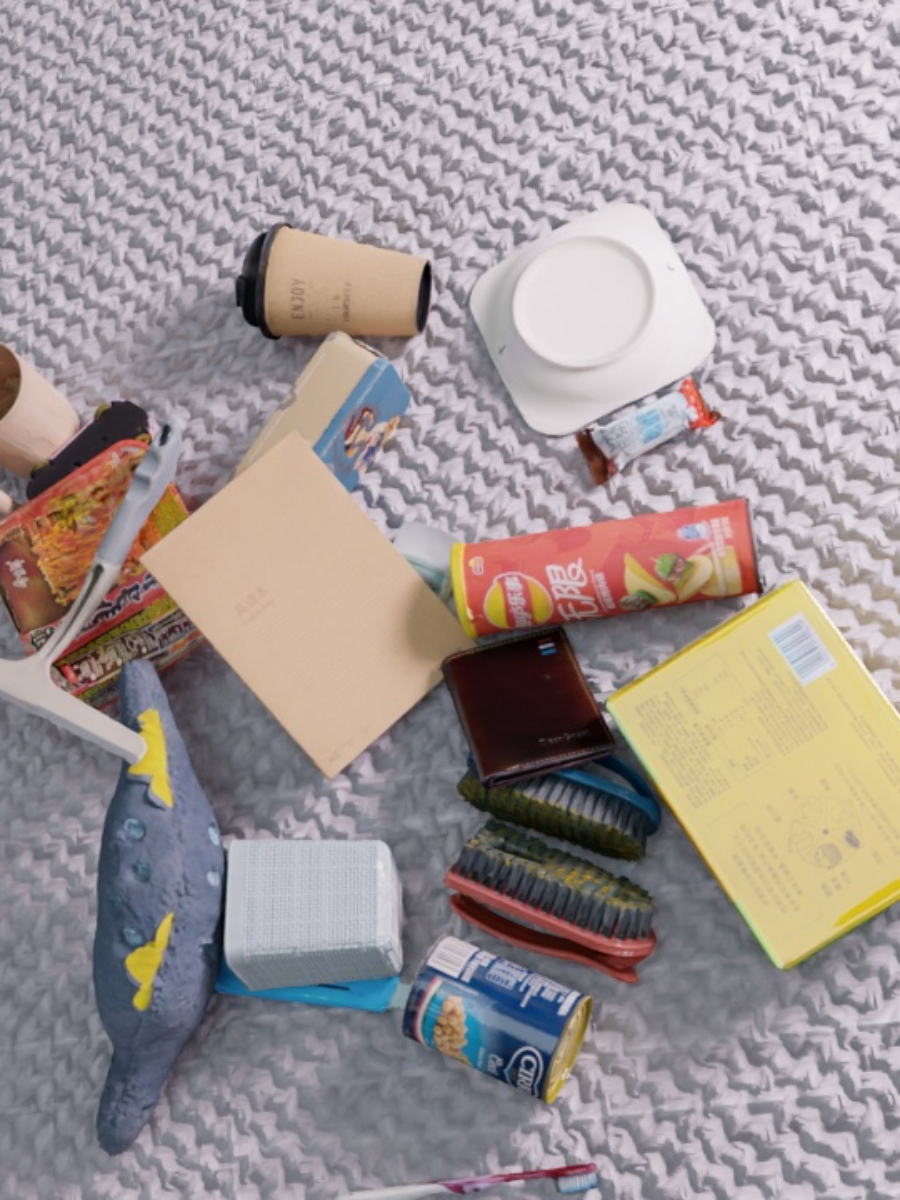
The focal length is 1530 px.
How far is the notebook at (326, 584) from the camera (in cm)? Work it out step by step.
Edge pixels: (217, 491), (408, 713)
Real span across the view ≈ 21.2 cm
Apparent span = sqrt((408 - 217)^2 + (713 - 491)^2) = 293 px
Depth = focal length * real span / apparent span = 1530 * 21.2 / 293 = 110.7 cm
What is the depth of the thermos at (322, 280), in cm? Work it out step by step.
Edge pixels: (237, 278), (426, 322)
Real span across the view ≈ 15.4 cm
Apparent span = sqrt((426 - 237)^2 + (322 - 278)^2) = 194 px
Depth = focal length * real span / apparent span = 1530 * 15.4 / 194 = 121.5 cm
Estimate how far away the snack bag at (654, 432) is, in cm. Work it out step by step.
Edge pixels: (585, 460), (703, 396)
Real span across the view ≈ 9.9 cm
Apparent span = sqrt((703 - 585)^2 + (460 - 396)^2) = 134 px
Depth = focal length * real span / apparent span = 1530 * 9.9 / 134 = 113.0 cm
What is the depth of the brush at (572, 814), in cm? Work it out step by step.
Edge pixels: (471, 760), (660, 826)
Real span across the view ≈ 14.0 cm
Apparent span = sqrt((660 - 471)^2 + (826 - 760)^2) = 200 px
Depth = focal length * real span / apparent span = 1530 * 14.0 / 200 = 107.1 cm
